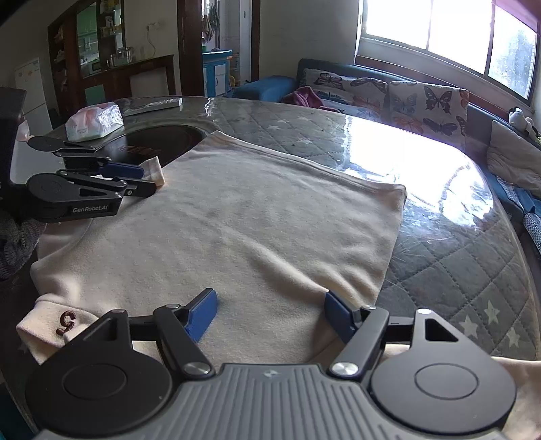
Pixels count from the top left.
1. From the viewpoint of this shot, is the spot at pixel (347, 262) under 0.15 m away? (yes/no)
No
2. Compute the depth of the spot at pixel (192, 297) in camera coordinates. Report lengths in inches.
6.4 in
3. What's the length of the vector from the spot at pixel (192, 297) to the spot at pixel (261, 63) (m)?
2.140 m
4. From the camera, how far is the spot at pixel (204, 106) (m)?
0.526 m
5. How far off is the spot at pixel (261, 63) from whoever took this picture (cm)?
172.9 cm
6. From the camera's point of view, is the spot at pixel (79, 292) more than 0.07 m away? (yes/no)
Yes
